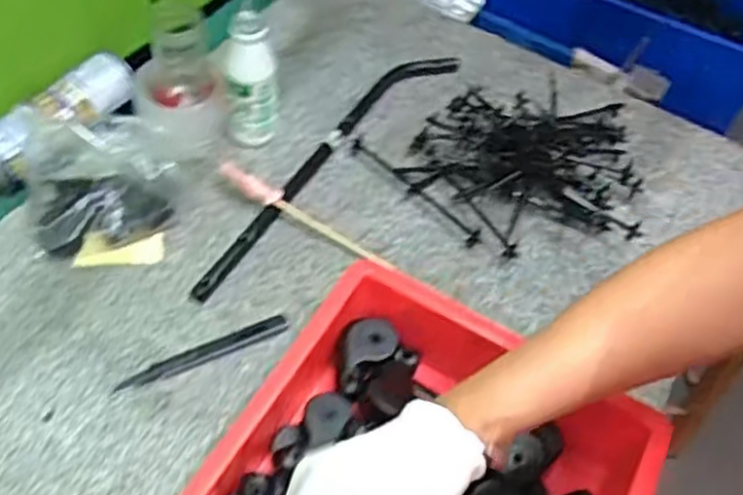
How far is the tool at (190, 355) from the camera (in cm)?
62.0
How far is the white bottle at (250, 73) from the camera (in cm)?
72.1
